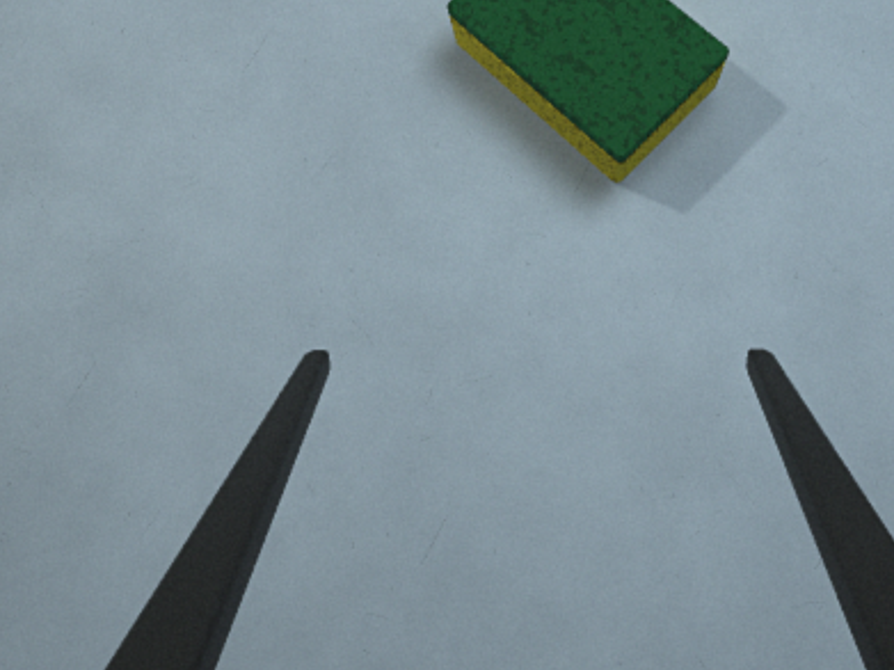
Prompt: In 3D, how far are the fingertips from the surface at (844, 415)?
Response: 9.9 inches.

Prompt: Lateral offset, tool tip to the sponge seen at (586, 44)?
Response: Right by 0.9 inches.

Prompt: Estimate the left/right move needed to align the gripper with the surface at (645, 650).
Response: Right by 1.7 inches.

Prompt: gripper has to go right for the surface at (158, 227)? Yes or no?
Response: No.

